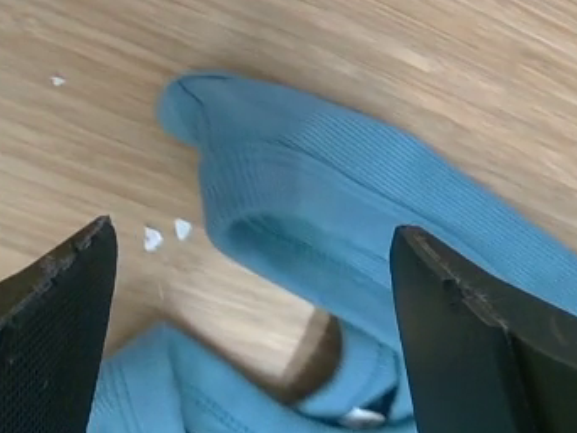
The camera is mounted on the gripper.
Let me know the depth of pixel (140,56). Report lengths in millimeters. Around 208 millimeters
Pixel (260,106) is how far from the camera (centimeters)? Around 21.3 centimeters
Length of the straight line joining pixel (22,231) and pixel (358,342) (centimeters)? Around 11.9 centimeters
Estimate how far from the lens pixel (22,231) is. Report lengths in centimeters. Around 21.3 centimeters
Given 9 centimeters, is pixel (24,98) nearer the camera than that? No
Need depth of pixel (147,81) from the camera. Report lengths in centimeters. Around 21.0 centimeters
